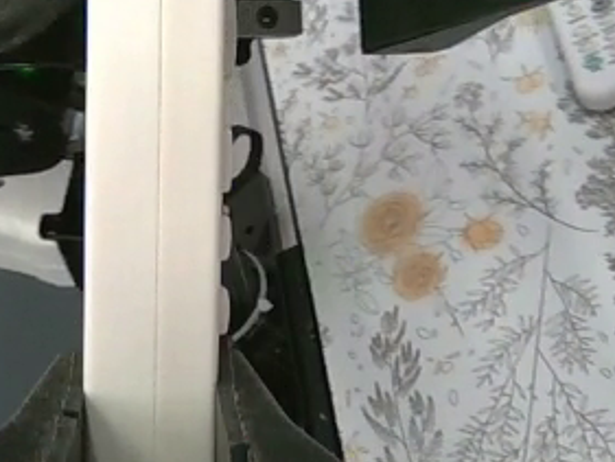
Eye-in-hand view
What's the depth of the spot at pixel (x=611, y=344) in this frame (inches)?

Maybe 15.7 inches.

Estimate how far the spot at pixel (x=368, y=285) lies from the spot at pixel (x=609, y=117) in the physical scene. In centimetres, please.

Best guess: 14.6 centimetres.

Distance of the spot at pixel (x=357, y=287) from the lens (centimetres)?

Maybe 48.5 centimetres.

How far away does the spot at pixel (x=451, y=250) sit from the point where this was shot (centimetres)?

Roughly 46.5 centimetres from the viewpoint.

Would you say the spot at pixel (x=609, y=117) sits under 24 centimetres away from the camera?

No.

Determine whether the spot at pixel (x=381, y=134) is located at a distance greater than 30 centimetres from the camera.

Yes.

